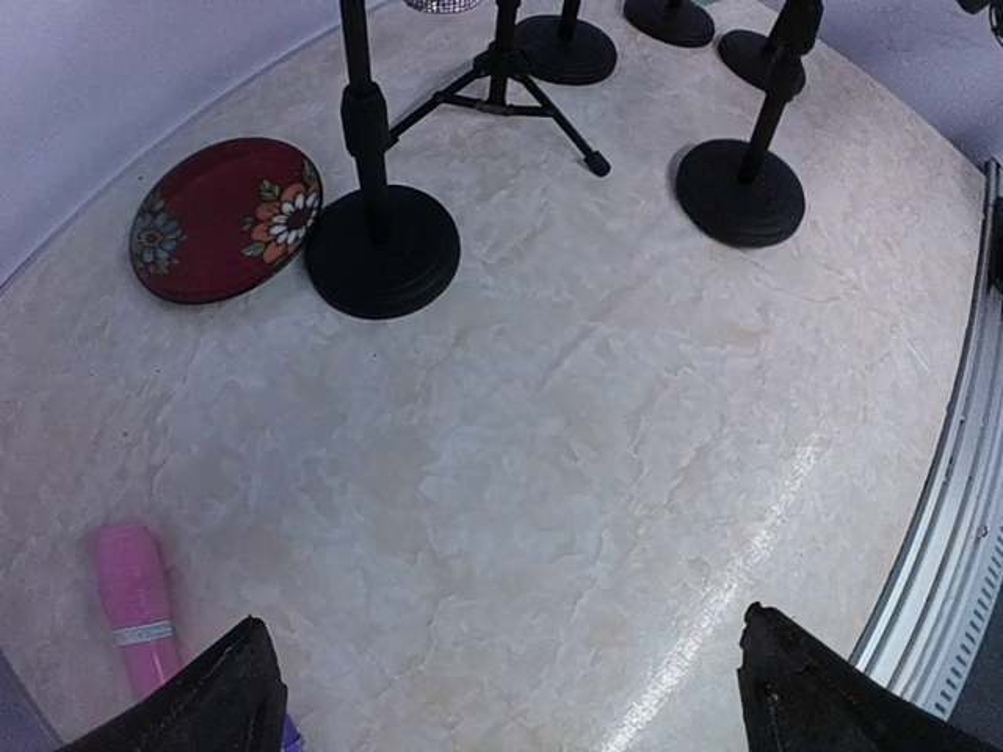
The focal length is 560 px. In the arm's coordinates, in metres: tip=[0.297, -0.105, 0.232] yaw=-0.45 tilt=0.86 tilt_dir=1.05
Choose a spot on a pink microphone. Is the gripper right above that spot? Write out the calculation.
Pink microphone: at (130, 571)
Spot straight below the gripper: (477, 615)
Offset right in the image ≈ -0.201 m
Offset up in the image ≈ 0.011 m
Image right, in the arm's axes = (cos(yaw), sin(yaw)) = (cos(-0.45), sin(-0.45)) = (0.900, -0.435)
Image up, in the arm's axes = (-sin(yaw), cos(yaw)) = (0.435, 0.900)
Move = offset right × image right + offset up × image up = -0.201 × (0.900, -0.435) + 0.011 × (0.435, 0.900) = (-0.176, 0.097) m
New position = tip + move = (0.297, -0.105) + (-0.176, 0.097) = (0.121, -0.008) m
Length of the move = √((-0.176)² + 0.097²) = 0.201 m
Lined up (within 0.02 m)? 0.201 ≥ 0.02, so no
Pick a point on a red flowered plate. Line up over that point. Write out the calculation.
Red flowered plate: at (224, 220)
Spot straight below the gripper: (477, 615)
Offset right in the image ≈ -0.196 m
Offset up in the image ≈ 0.272 m
Image right, in the arm's axes = (cos(yaw), sin(yaw)) = (cos(-0.45), sin(-0.45)) = (0.900, -0.435)
Image up, in the arm's axes = (-sin(yaw), cos(yaw)) = (0.435, 0.900)
Move = offset right × image right + offset up × image up = -0.196 × (0.900, -0.435) + 0.272 × (0.435, 0.900) = (-0.058, 0.330) m
New position = tip + move = (0.297, -0.105) + (-0.058, 0.330) = (0.239, 0.225) m
Length of the move = √((-0.058)² + 0.330²) = 0.335 m
Lined up before moving (within 0.02 m)? 0.335 ≥ 0.02, so no
